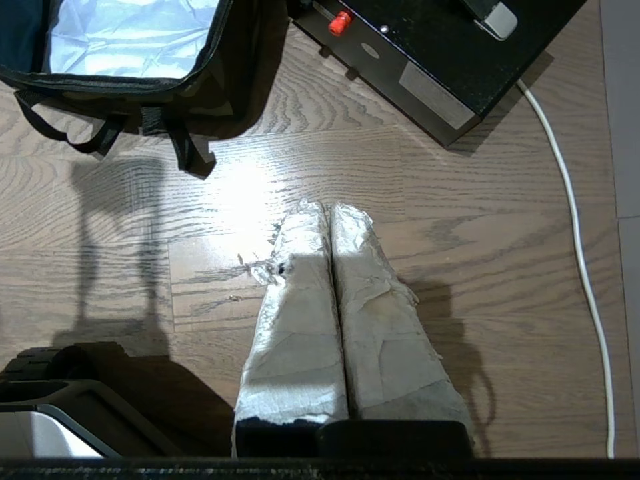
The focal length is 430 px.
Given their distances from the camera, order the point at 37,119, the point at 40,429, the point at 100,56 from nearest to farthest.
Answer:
the point at 40,429 < the point at 37,119 < the point at 100,56

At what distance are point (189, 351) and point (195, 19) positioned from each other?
46.6 cm

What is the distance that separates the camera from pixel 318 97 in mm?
598

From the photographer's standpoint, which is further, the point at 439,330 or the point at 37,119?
the point at 439,330

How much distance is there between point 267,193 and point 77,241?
0.918 feet

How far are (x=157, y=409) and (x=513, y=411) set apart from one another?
48.7cm

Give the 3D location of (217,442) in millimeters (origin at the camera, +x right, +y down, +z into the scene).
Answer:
(-145, 282, 582)

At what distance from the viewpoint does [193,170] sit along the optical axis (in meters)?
0.591

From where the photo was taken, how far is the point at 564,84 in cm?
60.1

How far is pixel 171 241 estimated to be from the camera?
0.588 meters

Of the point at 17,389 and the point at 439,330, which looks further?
the point at 439,330

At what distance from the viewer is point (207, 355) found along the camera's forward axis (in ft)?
1.916

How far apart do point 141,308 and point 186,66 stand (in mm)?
343

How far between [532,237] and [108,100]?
1.843 feet

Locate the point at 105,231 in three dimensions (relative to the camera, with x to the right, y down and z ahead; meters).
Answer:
(-0.305, -0.011, 0.586)

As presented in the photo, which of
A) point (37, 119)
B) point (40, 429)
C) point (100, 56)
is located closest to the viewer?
point (40, 429)

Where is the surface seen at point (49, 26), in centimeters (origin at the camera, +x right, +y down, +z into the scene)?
(-38.7, -30.6, 58.3)

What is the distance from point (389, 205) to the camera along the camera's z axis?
1.945 feet

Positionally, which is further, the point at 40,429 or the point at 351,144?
the point at 351,144

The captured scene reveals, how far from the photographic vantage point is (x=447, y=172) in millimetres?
595

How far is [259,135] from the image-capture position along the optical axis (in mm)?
595

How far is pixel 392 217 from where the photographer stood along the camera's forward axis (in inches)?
23.31

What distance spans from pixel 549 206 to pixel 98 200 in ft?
2.039
